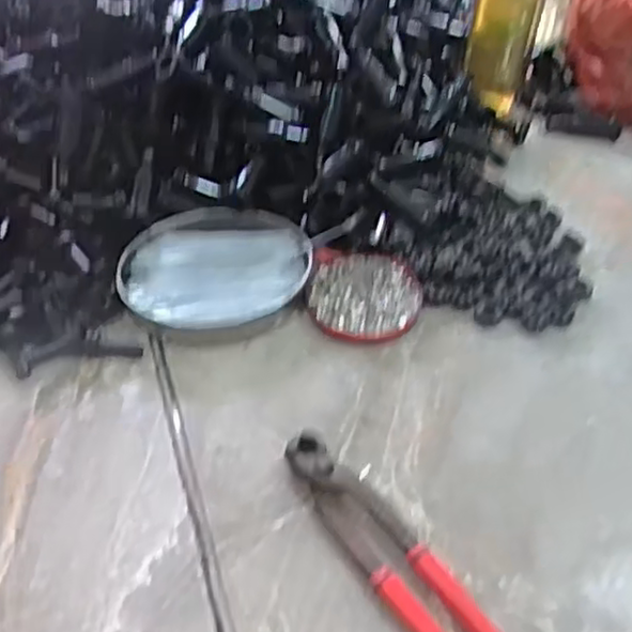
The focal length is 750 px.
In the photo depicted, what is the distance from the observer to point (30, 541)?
1.362 ft

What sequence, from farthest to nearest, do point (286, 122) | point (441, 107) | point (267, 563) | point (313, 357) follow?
1. point (441, 107)
2. point (286, 122)
3. point (313, 357)
4. point (267, 563)

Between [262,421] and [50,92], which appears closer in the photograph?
[262,421]

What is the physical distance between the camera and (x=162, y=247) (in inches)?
21.46

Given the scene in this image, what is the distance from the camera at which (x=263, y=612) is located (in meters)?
0.395

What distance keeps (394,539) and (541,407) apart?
0.466ft

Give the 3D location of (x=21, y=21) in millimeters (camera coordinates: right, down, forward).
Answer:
(-243, -243, 613)

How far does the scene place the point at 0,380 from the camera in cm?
48.7

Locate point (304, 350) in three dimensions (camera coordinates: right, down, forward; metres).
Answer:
(-0.008, 0.023, 0.514)

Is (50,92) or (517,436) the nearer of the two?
(517,436)

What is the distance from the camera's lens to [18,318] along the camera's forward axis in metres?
0.501

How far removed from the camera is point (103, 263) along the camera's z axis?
527 mm

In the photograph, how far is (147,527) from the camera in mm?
424

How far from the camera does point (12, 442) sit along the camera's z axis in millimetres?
458

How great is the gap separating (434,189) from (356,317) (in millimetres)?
150

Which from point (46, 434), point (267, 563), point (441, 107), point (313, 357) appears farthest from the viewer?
point (441, 107)

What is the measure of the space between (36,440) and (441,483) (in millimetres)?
248

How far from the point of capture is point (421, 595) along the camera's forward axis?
0.403 meters

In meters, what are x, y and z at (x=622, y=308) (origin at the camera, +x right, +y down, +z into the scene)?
(0.223, -0.006, 0.553)

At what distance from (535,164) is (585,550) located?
1.156ft

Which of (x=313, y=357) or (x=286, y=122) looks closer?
(x=313, y=357)

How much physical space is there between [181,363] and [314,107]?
0.761 feet

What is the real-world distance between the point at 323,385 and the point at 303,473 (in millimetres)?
73
